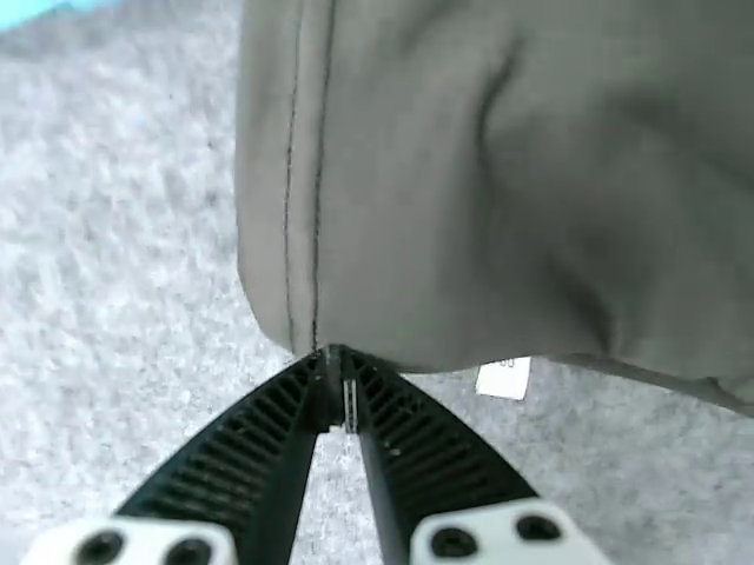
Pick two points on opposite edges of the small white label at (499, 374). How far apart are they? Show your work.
Actual size ≈ 1.6 cm
Opposite edges: (479, 371), (527, 379)
Size in pixels = √((527 − 479)² + (379 − 371)²) = 49 px
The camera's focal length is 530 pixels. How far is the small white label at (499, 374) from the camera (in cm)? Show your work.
Distance from the camera = focal length × actual size ÷ size in pixels = 530 × 1.6 ÷ 49 = 17.3 cm
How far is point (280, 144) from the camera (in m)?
0.124
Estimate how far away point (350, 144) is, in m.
0.123
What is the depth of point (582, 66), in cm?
11.6
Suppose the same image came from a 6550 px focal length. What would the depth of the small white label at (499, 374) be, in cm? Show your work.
Distance from the camera = focal length × actual size ÷ size in pixels = 6550 × 1.6 ÷ 49 = 213.9 cm
